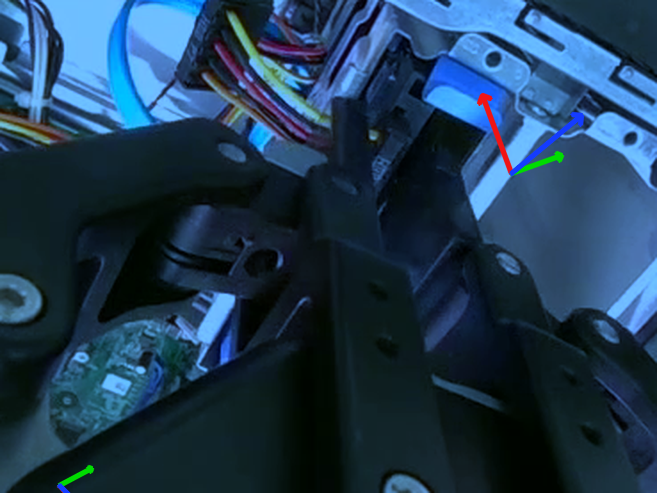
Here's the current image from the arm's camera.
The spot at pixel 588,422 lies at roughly 3 inches from the camera.
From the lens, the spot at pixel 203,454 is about 3 inches away.
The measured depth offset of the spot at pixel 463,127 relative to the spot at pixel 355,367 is 3 inches.
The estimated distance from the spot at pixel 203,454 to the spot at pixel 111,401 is 14 inches.
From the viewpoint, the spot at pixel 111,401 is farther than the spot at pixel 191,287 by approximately 11 inches.
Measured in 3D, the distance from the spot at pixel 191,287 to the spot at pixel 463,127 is 3 inches.
